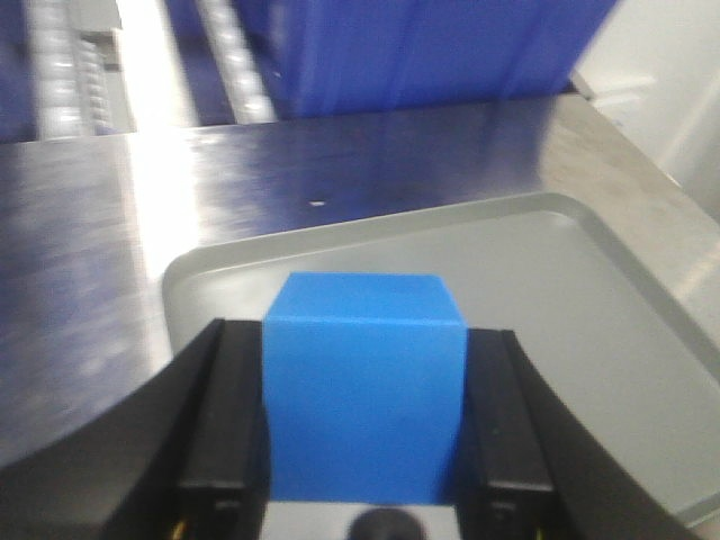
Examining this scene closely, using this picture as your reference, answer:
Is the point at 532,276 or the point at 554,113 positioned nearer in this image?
the point at 532,276

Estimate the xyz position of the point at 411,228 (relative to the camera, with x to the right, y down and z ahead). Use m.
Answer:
(0.049, -0.013, 0.422)

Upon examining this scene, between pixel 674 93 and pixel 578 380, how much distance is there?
0.865m

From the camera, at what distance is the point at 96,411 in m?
0.301

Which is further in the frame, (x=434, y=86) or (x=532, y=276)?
(x=434, y=86)

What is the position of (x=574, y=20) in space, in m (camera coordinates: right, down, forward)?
(0.224, -0.222, 0.550)

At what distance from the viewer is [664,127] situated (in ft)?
3.482

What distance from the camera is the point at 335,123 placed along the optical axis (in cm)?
51.6

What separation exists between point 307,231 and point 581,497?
326 mm

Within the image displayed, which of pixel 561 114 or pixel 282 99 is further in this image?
pixel 561 114

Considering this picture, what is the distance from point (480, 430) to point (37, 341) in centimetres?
31.3

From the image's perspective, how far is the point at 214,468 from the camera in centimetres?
7.6

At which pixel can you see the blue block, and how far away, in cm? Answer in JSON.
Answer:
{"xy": [362, 388], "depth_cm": 9.6}

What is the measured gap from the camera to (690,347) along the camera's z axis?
15.22 inches

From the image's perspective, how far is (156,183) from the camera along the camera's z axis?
0.425 metres

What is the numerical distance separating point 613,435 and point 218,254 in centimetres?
26.8

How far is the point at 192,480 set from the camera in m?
0.074

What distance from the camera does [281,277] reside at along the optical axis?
377mm
